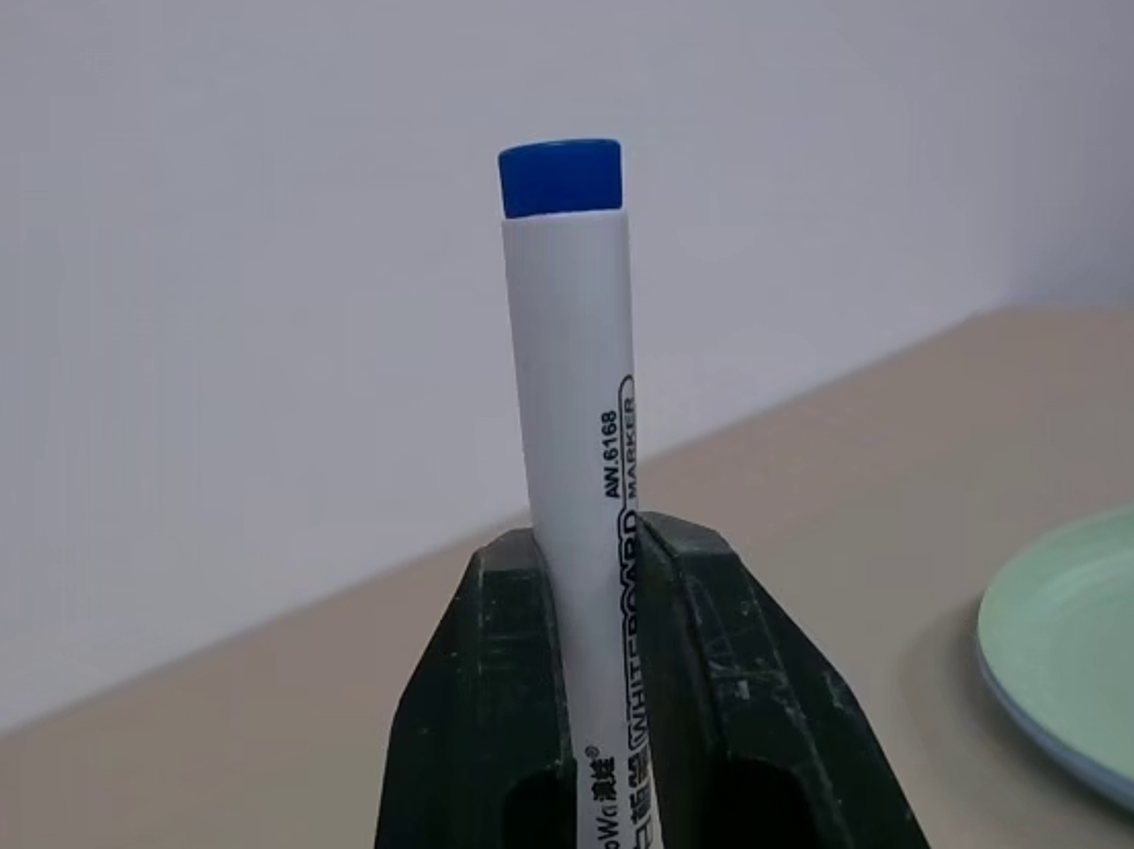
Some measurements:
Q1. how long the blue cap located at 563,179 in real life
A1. 13 mm.

